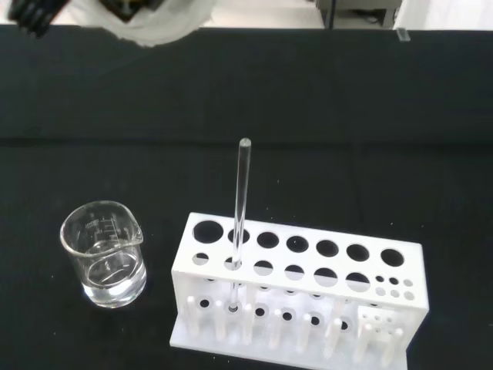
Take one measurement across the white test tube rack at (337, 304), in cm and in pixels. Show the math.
True size ≈ 22.4 cm
Edges: (173, 279), (425, 314)
Apparent size = √((425 − 173)² + (314 − 279)²) = 254 px
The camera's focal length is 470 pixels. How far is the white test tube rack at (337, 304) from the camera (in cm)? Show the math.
Distance = focal length × true size ÷ apparent size = 470 × 22.4 ÷ 254 = 41.4 cm
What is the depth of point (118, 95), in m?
0.75
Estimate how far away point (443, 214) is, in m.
0.59
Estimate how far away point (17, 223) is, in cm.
56.6
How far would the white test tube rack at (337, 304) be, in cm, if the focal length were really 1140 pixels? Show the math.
Distance = focal length × true size ÷ apparent size = 1140 × 22.4 ÷ 254 = 100.5 cm
